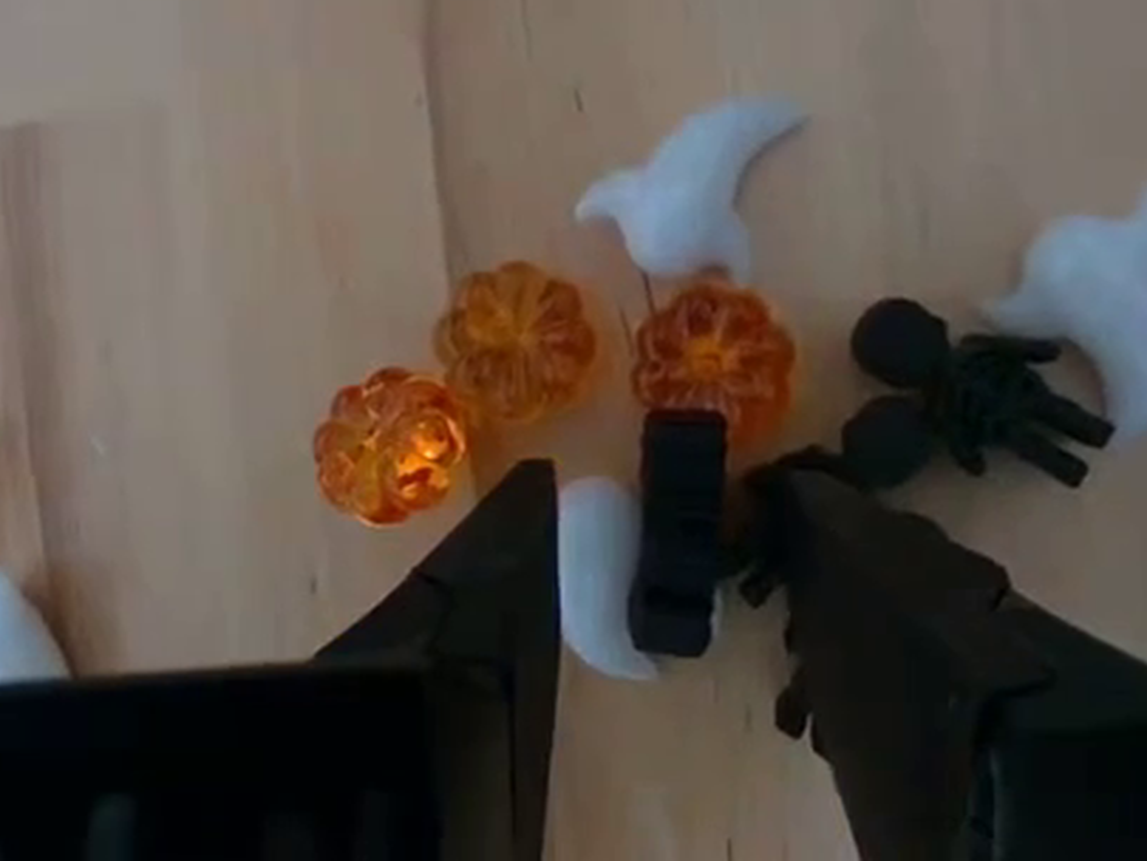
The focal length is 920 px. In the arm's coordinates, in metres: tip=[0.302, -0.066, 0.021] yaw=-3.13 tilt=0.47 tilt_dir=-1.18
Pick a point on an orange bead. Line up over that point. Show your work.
Orange bead: at (395, 431)
Spot straight below the gripper: (730, 511)
Error right in the image ~ -0.049 m
Error up in the image ~ 0.011 m
Image right, in the arm's axes = (cos(yaw), sin(yaw)) = (cos(-3.13), sin(-3.13)) = (-1.000, -0.012)
Image up, in the arm's axes = (-sin(yaw), cos(yaw)) = (0.012, -1.000)
Move = error right * image right + error up * image up = -0.049 * (-1.000, -0.012) + 0.011 * (0.012, -1.000) = (0.049, -0.010) m
Target = tip + move = (0.302, -0.066) + (0.049, -0.010) = (0.351, -0.076) m
Length of the move = sqrt(0.049**2 + (-0.010)**2) = 0.050 m
Lined up to begin with (within 0.02 m)? 0.050 >= 0.02, so no
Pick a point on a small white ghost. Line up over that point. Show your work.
Small white ghost: at (672, 196)
Spot straight below the gripper: (730, 511)
Error right in the image ~ -0.008 m
Error up in the image ~ 0.043 m
Image right, in the arm's axes = (cos(yaw), sin(yaw)) = (cos(-3.13), sin(-3.13)) = (-1.000, -0.012)
Image up, in the arm's axes = (-sin(yaw), cos(yaw)) = (0.012, -1.000)
Move = error right * image right + error up * image up = -0.008 * (-1.000, -0.012) + 0.043 * (0.012, -1.000) = (0.009, -0.043) m
Target = tip + move = (0.302, -0.066) + (0.009, -0.043) = (0.311, -0.109) m
Length of the move = sqrt(0.009**2 + (-0.043)**2) = 0.044 m
Lined up to begin with (within 0.02 m)? 0.044 >= 0.02, so no
